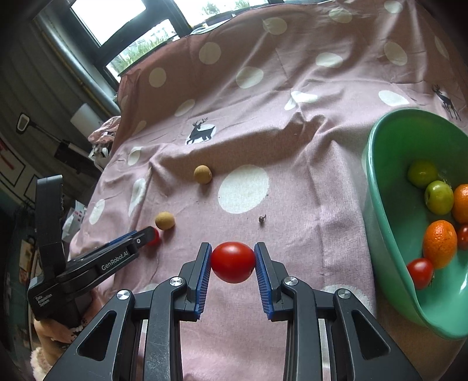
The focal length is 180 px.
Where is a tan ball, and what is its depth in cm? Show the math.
Position in the image: (164, 220)
Edge pixels: (164, 211), (164, 230)
Span in pixels = 230 − 211 = 19 px
True span ≈ 2.5 cm
Depth = focal length × true span / span in pixels = 180 × 2.5 / 19 = 23.7 cm
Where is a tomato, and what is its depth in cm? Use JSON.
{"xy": [233, 259], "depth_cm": 10.7}
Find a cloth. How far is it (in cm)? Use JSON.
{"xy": [275, 98], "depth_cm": 29.7}
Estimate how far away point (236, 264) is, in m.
0.11
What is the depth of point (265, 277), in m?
0.09
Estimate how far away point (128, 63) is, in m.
0.84
